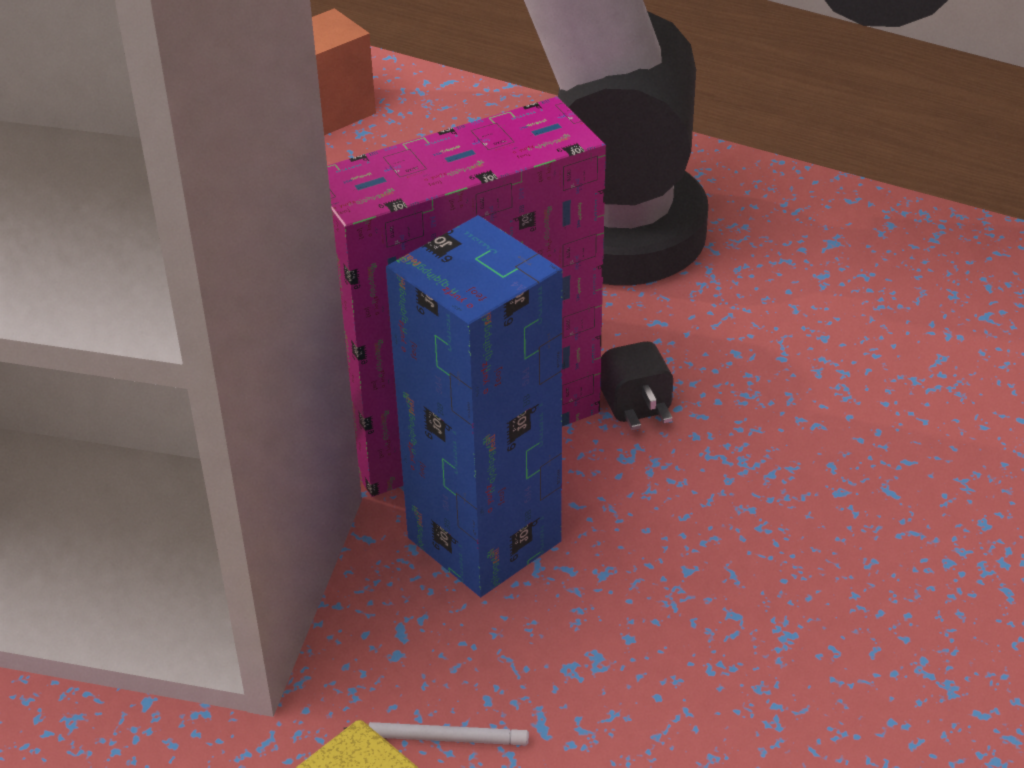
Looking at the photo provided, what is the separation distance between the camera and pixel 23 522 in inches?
43.40

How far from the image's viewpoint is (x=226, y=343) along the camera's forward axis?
0.843 meters

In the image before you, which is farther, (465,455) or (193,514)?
(193,514)

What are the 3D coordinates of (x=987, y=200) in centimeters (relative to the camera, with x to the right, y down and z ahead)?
(77.9, -30.1, 290.2)

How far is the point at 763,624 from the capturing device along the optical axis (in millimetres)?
1051

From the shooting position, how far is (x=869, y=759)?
0.977 metres

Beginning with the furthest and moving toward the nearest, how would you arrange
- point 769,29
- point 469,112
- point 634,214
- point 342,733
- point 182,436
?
point 769,29 > point 469,112 > point 634,214 > point 182,436 > point 342,733

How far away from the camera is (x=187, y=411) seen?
111.5 centimetres

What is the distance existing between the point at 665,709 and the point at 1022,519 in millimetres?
275

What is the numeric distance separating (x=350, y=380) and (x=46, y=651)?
0.787ft

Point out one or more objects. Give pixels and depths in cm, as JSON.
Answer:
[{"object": "charger", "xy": [636, 383], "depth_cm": 116.1}]

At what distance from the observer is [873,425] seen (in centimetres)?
117.7

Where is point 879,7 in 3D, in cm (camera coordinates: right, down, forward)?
(22.9, -23.4, 110.3)

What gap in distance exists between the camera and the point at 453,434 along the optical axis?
3.270 ft

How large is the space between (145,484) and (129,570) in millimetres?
73

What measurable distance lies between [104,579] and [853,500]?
46.8 centimetres

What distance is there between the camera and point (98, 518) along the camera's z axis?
1.104m

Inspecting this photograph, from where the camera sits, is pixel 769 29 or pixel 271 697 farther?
pixel 769 29
